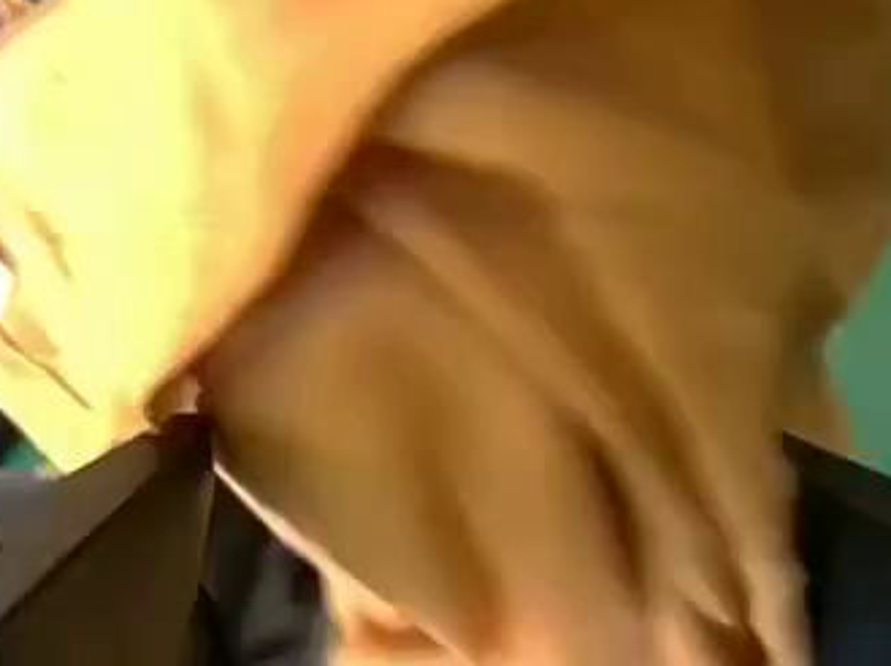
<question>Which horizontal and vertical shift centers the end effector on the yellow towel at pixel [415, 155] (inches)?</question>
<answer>0.2 inches left and 1.5 inches up</answer>
